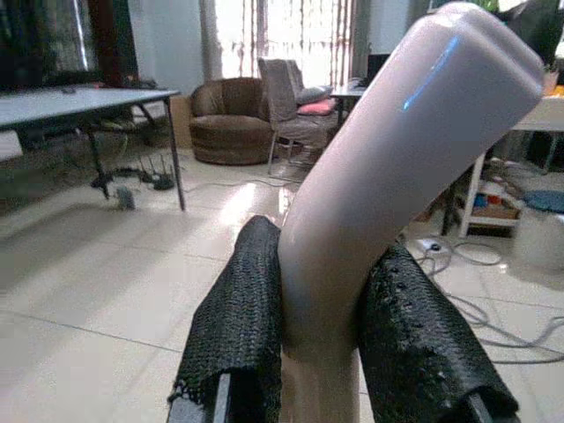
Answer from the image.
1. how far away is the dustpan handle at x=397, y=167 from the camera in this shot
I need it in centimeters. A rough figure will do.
6
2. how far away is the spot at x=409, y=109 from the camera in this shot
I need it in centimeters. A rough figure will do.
6
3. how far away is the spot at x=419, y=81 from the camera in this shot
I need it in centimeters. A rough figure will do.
6
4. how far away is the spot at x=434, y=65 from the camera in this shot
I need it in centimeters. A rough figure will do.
6
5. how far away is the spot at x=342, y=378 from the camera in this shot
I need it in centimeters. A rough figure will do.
9
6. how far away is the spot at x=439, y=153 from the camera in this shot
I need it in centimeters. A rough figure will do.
6
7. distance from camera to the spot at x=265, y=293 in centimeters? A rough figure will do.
7
